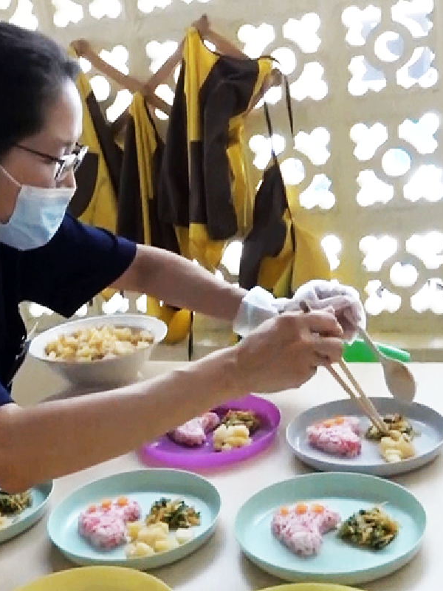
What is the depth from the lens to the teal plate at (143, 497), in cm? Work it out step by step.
Opposite edges: (48, 517), (218, 516)
Physical size across the line of sight ≈ 23.1 cm
Size in pixels = √((218 - 48)² + (517 - 516)²) = 170 px
Focal length ≈ 920 px
Distance from the camera = focal length · physical size / size in pixels = 920 · 23.1 / 170 = 125.0 cm
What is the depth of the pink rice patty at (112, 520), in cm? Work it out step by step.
Opposite edges: (78, 518), (140, 518)
Physical size across the line of sight ≈ 7.9 cm
Size in pixels = 140 - 78 = 62 px
Distance from the camera = focal length · physical size / size in pixels = 920 · 7.9 / 62 = 117.2 cm
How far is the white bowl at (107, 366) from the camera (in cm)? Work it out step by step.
Opposite edges: (31, 341), (161, 341)
Physical size across the line of sight ≈ 22.9 cm
Size in pixels = 161 - 31 = 130 px
Distance from the camera = focal length · physical size / size in pixels = 920 · 22.9 / 130 = 162.1 cm
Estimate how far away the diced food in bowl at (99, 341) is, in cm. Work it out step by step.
Opposite edges: (44, 352), (150, 334)
Physical size across the line of sight ≈ 19.6 cm
Size in pixels = √((150 - 44)² + (352 - 334)²) = 108 px
Distance from the camera = focal length · physical size / size in pixels = 920 · 19.6 / 108 = 167.0 cm
